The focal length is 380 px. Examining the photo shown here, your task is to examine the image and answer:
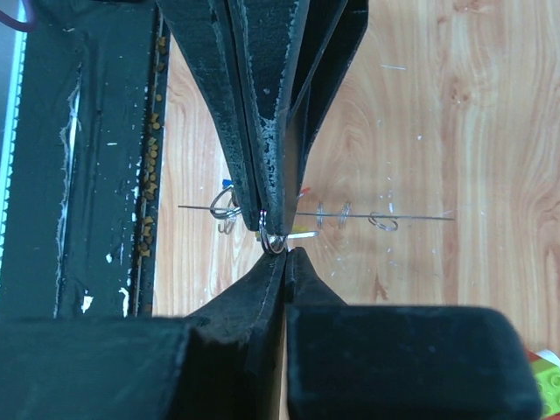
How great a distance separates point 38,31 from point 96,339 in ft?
1.414

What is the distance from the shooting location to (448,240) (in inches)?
12.96

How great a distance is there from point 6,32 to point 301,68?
0.398 metres

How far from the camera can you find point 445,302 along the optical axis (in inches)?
12.82

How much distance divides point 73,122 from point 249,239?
0.644 feet

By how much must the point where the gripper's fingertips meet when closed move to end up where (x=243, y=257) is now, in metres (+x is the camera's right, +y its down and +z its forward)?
(-0.035, 0.026, 0.191)

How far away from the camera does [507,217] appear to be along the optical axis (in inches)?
12.87

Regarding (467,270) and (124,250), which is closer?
(467,270)

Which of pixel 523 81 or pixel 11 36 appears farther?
pixel 11 36

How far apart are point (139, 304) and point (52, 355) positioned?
0.343 meters

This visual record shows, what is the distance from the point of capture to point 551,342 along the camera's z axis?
0.316m

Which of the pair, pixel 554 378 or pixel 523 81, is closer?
pixel 554 378

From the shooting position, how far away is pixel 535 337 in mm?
318

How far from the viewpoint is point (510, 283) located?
12.70 inches

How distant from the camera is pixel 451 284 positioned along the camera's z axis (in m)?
0.326

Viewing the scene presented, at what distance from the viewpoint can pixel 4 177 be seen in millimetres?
357

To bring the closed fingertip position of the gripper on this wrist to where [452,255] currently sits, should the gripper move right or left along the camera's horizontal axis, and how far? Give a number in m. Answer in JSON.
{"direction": "right", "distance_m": 0.152}

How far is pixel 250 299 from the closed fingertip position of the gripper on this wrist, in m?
0.061

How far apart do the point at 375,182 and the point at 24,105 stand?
13.15 inches

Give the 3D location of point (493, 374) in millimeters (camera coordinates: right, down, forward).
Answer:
(18, 14, 30)

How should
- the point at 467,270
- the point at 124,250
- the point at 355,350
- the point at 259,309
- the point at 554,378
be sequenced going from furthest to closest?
the point at 124,250 > the point at 467,270 > the point at 554,378 > the point at 259,309 > the point at 355,350

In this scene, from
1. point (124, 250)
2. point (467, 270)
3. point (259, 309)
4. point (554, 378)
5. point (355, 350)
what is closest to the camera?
point (355, 350)

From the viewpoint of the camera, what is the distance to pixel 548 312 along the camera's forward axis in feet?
1.044

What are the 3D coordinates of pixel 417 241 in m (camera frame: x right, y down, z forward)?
(0.124, 0.029, 0.331)

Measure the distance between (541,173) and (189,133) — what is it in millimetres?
326

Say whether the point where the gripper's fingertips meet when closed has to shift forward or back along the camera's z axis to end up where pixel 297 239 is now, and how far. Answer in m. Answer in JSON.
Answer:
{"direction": "forward", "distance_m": 0.189}

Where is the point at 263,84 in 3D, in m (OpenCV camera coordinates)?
(-0.004, -0.028, 0.085)
